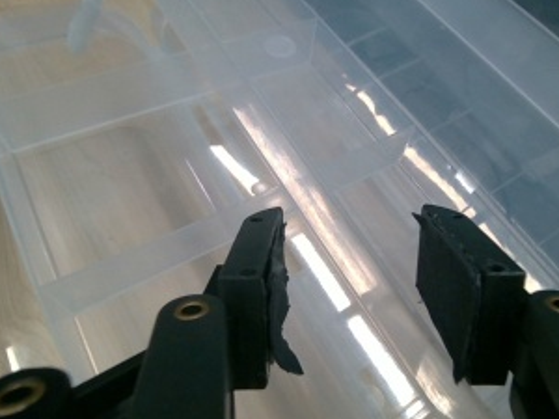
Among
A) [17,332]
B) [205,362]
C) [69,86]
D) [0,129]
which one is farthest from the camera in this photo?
[69,86]

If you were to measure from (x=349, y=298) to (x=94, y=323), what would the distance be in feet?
0.551

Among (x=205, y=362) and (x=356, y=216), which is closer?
(x=205, y=362)

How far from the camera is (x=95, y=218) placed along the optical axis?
29.5 centimetres

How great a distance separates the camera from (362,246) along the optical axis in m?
0.302

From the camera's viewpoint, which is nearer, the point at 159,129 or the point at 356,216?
the point at 356,216

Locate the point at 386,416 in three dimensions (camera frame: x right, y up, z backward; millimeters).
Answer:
(68, -131, -249)

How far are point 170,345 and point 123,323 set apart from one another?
0.228m

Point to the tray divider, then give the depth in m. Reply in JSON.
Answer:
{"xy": [325, 218], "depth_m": 0.306}

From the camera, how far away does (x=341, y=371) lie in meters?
0.261

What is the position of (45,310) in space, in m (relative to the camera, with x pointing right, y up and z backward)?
(-0.145, -0.063, -0.267)

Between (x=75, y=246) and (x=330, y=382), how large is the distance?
0.642 feet

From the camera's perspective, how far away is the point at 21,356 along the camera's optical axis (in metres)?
0.256

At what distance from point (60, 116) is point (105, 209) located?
109mm

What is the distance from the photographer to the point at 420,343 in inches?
10.78

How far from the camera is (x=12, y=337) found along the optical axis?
10.28 inches

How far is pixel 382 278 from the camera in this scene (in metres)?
0.294

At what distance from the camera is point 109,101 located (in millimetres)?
364
